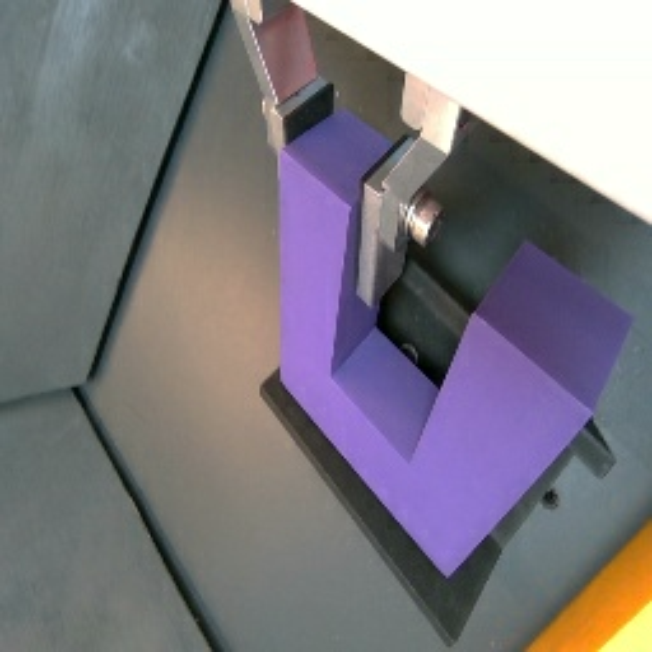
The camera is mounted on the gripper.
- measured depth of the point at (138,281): 297 millimeters.
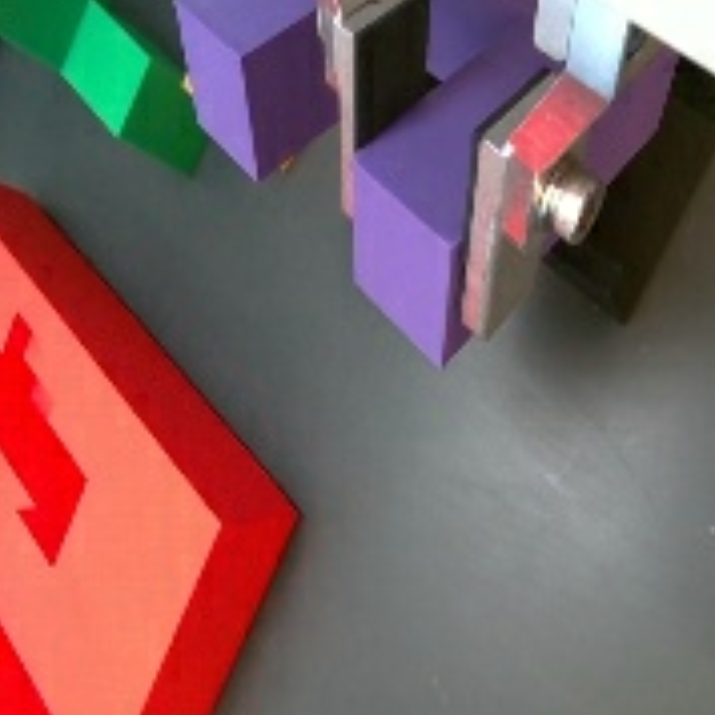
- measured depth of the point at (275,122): 187 millimeters.
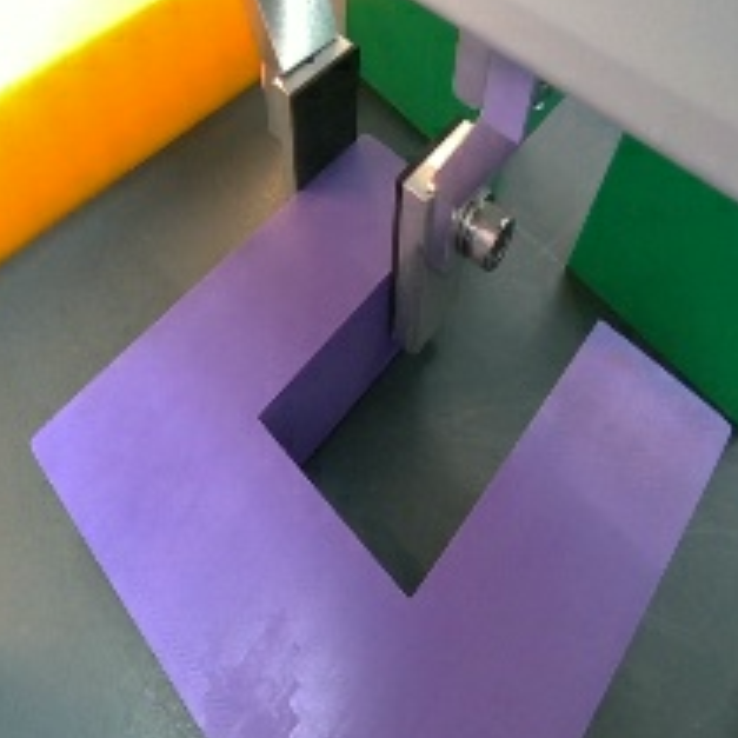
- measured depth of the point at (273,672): 96 millimeters.
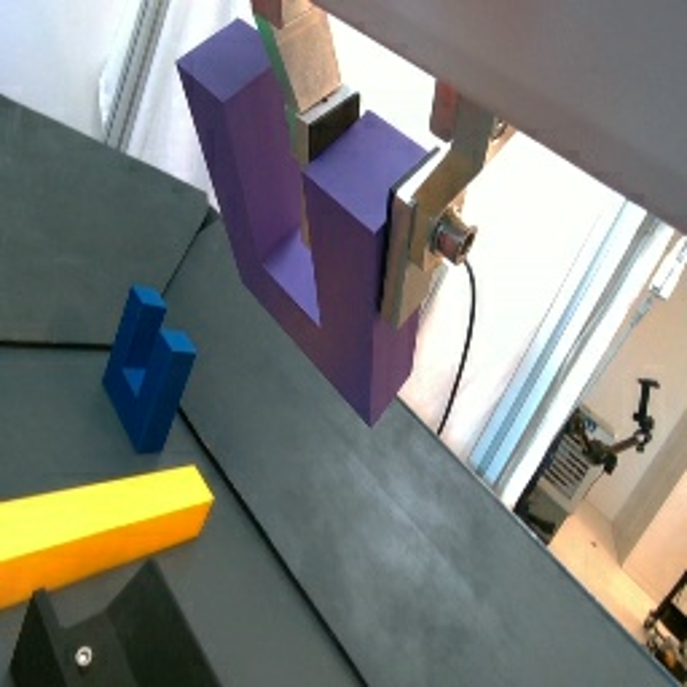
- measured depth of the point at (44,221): 481 millimeters.
